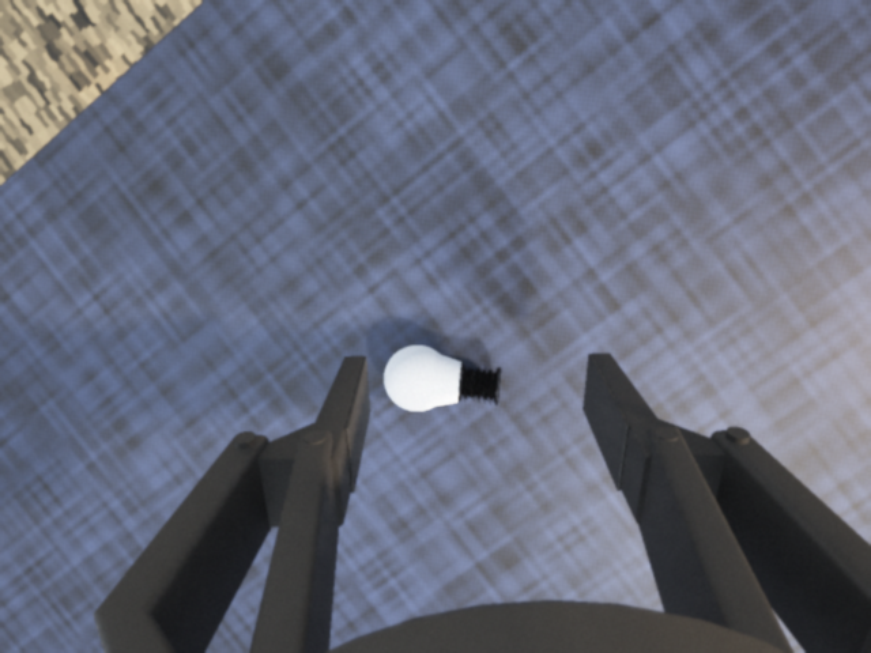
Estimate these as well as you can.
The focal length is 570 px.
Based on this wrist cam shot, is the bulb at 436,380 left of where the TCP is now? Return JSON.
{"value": true}
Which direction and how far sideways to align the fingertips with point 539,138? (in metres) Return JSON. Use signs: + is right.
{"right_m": 0.024}
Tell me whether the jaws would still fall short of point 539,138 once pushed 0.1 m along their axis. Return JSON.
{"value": false}
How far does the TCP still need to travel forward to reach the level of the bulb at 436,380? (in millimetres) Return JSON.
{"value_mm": 21}
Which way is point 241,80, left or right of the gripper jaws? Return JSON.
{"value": "left"}
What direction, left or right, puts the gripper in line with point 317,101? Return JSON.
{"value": "left"}
